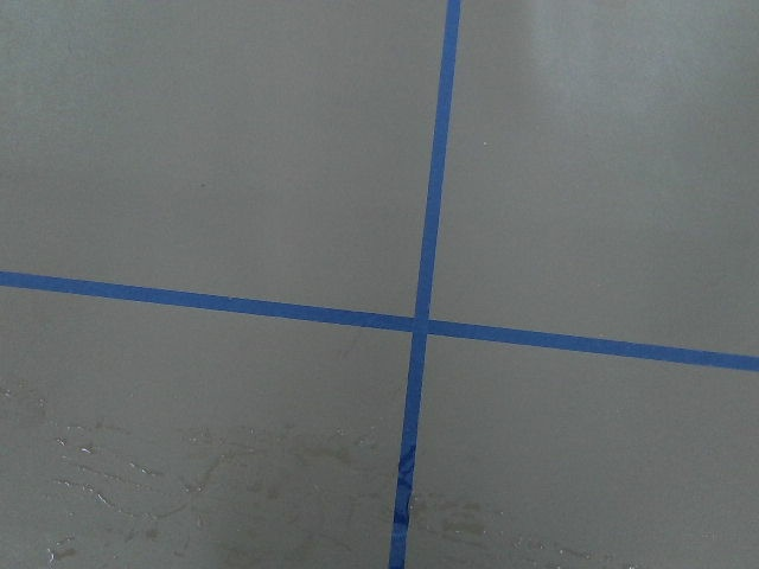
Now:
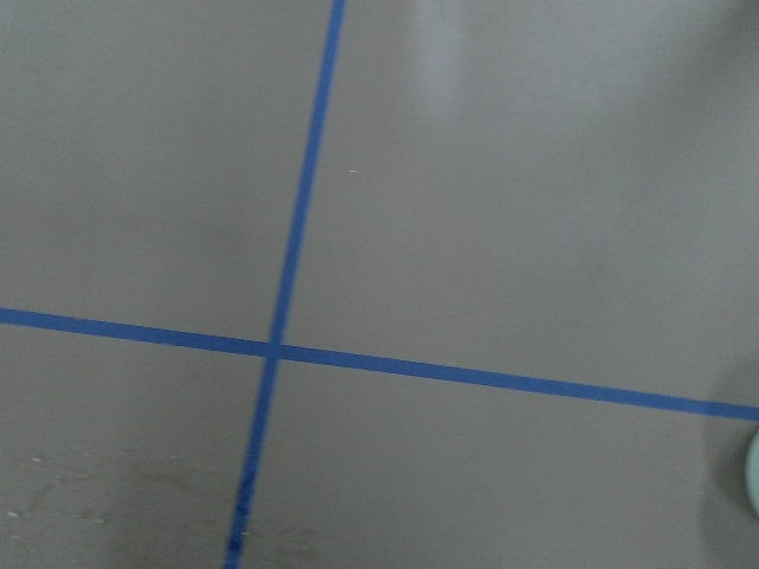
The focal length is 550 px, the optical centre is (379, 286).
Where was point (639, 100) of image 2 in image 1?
out of view
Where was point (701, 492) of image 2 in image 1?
out of view
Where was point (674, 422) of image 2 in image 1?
out of view
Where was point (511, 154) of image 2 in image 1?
out of view
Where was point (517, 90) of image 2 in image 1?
out of view
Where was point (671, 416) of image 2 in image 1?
out of view
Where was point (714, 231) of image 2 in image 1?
out of view
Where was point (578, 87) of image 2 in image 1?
out of view
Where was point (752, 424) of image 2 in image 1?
out of view
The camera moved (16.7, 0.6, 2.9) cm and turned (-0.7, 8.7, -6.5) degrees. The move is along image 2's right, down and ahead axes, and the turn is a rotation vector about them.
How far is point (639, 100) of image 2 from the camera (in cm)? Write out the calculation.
In image 1: out of view, so can't triangulate
Depth ~ 44.0 cm
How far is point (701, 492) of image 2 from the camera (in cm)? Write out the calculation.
In image 1: out of view, so can't triangulate
Depth ~ 40.6 cm
